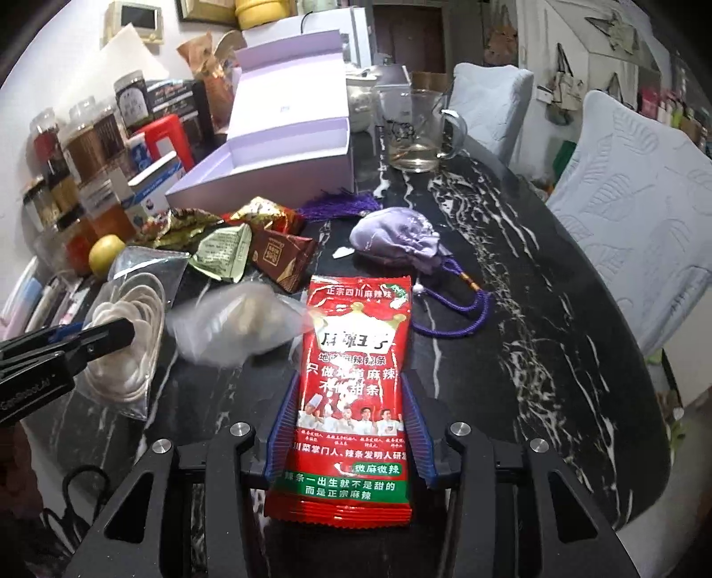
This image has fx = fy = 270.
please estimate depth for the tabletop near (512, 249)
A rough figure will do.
0.21 m
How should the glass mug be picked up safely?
Gently, by its handle, keeping it upright.
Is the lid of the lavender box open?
Yes, the lavender box's lid is standing open.
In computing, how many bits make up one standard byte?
Eight bits.
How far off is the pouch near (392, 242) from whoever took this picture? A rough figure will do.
0.19 m
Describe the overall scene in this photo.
A gripper reaches over a dark, marble-patterned table in a home, with a brightly coloured packet between its jaws. Wrapped snacks, plastic bags, a small drawstring bag, an open box and a glass mug are spread across the table. Jars and other household items crowd the left side, and covered chairs stand on the right.
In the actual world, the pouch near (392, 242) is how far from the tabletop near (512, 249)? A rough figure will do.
0.12 m
